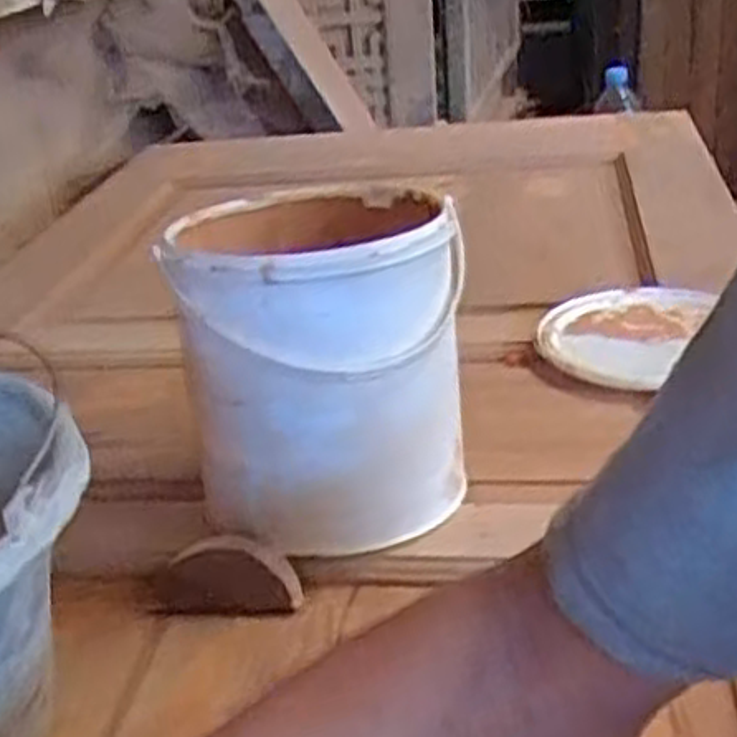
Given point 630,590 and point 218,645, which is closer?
point 630,590

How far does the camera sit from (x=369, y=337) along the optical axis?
23.86 inches

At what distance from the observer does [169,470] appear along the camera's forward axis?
795mm

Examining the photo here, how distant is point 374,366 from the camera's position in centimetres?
61.5

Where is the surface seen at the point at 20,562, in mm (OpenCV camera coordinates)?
(-139, 78, 426)

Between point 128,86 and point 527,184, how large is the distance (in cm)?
100.7

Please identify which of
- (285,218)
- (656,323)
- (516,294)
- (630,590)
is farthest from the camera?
(516,294)

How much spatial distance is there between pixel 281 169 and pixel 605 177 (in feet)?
1.551

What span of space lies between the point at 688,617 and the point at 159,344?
0.738 m

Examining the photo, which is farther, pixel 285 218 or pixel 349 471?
pixel 285 218

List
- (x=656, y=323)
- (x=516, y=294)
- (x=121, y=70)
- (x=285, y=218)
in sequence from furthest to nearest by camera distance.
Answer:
(x=121, y=70)
(x=516, y=294)
(x=656, y=323)
(x=285, y=218)

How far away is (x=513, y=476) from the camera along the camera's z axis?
746mm

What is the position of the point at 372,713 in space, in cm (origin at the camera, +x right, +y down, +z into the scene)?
(0.1, 12.2, 38.2)

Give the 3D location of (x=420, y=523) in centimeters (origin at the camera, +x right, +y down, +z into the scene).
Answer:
(3.2, 9.5, 66.2)

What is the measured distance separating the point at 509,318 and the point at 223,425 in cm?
37.1

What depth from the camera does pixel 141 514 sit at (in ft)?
2.353

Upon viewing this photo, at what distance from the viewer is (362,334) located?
1.983 ft

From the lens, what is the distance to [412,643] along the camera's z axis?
1.275 feet

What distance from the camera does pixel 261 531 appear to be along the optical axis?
0.648 m

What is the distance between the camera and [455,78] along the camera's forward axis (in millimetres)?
2405

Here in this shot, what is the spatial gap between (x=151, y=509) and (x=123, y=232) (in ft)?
1.994

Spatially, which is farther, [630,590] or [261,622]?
[261,622]

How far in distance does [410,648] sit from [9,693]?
0.201 meters
